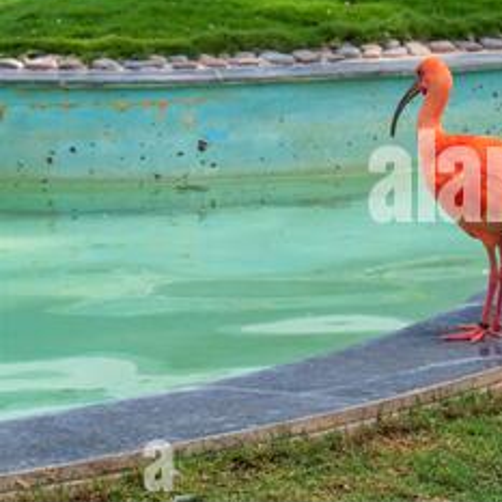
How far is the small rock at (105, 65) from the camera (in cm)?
1410.2
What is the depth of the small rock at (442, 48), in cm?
1598.4
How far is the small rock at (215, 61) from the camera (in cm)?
1453.9
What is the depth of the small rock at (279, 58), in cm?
1485.9
